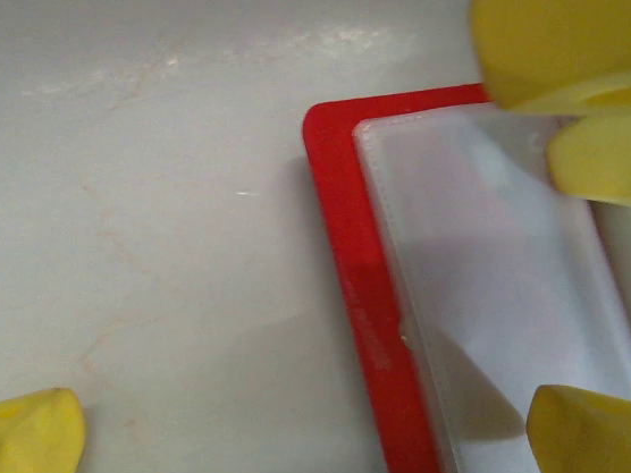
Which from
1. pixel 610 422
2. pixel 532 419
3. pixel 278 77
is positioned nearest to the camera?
pixel 610 422

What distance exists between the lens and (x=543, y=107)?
47mm

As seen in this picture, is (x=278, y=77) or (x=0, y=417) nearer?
(x=0, y=417)

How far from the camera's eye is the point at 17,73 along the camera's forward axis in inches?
4.08

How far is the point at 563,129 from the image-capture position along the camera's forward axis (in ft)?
0.373

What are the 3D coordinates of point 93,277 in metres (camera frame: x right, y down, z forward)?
(-0.052, 0.010, 0.101)

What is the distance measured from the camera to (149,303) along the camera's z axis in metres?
0.102

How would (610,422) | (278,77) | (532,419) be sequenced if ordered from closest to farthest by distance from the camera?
(610,422), (532,419), (278,77)

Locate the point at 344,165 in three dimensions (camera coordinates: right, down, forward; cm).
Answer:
(0.6, -1.6, 10.2)

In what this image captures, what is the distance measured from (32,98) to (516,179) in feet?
0.390

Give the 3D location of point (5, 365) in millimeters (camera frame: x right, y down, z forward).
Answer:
(-69, 29, 96)

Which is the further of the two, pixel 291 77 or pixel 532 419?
pixel 291 77

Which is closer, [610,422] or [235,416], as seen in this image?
[610,422]

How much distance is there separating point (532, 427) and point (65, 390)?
0.318ft

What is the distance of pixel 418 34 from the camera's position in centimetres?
12.3

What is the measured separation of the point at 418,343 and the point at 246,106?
70 millimetres

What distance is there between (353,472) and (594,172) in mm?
91

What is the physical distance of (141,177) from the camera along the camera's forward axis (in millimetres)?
106

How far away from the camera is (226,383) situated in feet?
0.339

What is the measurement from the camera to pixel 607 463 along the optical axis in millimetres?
73

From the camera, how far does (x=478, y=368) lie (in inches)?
4.03

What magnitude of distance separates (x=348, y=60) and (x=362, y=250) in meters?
0.053

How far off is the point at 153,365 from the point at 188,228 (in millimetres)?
33
